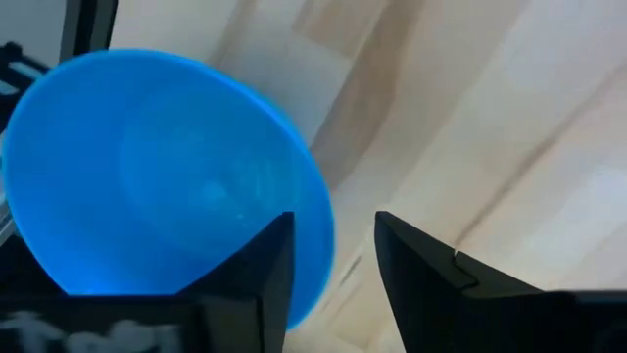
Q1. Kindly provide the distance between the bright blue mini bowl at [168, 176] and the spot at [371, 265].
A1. 10.8cm.

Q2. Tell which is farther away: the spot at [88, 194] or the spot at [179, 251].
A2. The spot at [179, 251].

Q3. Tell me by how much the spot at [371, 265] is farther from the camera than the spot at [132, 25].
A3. 2.9cm.

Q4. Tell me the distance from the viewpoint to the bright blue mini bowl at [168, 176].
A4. 15.0cm.

